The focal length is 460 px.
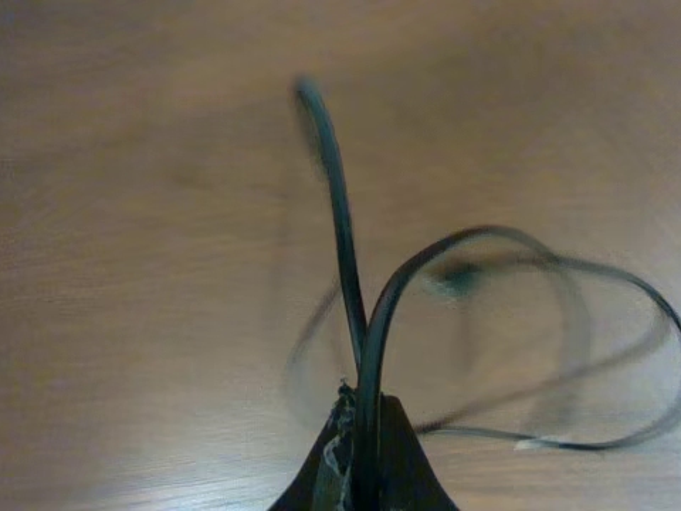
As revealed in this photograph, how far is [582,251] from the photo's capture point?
0.248m

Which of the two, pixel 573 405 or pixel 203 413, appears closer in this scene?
pixel 573 405

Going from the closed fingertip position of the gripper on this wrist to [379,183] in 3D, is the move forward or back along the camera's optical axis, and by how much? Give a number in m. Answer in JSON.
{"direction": "forward", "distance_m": 0.178}

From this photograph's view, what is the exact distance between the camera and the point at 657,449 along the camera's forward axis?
24.6 centimetres

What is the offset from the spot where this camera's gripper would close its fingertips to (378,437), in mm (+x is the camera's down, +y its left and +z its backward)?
(-5, 1, 22)

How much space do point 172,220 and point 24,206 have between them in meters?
0.112

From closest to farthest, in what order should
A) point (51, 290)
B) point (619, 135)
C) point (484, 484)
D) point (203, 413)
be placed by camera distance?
point (619, 135)
point (484, 484)
point (203, 413)
point (51, 290)

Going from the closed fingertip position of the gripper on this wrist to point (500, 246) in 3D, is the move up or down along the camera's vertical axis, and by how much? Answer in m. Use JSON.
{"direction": "up", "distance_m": 0.039}

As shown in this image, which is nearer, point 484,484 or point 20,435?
point 484,484

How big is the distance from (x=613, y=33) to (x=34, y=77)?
0.363 m

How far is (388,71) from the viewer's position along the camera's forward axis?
0.268 metres

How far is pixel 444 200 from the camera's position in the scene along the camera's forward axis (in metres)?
0.265

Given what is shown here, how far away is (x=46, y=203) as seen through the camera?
12.97 inches

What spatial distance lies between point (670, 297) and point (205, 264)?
27.7 cm

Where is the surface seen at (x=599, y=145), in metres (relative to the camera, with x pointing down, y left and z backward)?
(-0.061, -0.143, -0.242)

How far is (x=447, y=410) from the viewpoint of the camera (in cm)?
27.3

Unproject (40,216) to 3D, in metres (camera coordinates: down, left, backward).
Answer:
(-0.027, 0.204, -0.331)

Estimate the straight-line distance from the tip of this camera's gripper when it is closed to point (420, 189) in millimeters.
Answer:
192

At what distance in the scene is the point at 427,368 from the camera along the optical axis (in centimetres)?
27.4

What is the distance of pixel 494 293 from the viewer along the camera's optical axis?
26.2 cm

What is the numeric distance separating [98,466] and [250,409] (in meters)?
0.125

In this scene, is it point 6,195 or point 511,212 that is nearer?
point 511,212

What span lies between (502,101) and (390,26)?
0.079 metres

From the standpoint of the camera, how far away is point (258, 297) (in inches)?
11.68

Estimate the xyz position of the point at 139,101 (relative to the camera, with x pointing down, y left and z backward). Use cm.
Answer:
(-9.9, 12.8, -30.7)

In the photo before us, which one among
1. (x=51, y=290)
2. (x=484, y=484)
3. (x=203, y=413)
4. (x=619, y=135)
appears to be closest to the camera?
(x=619, y=135)

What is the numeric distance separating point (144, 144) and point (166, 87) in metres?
0.039
